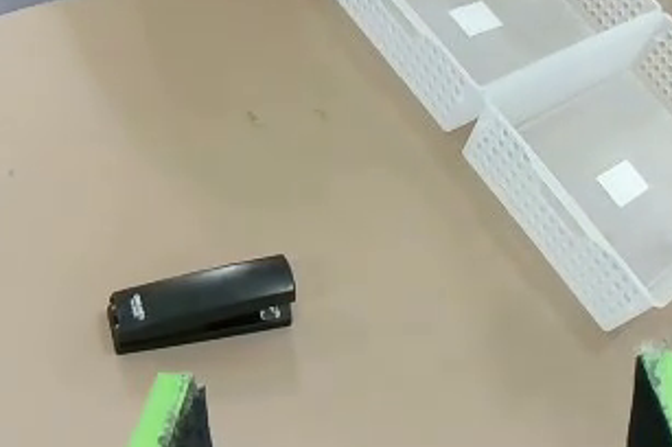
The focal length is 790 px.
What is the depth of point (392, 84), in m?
0.68
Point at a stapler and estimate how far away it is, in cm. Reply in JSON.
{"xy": [200, 305], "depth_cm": 46.4}
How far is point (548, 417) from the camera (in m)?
0.55
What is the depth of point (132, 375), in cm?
46.6
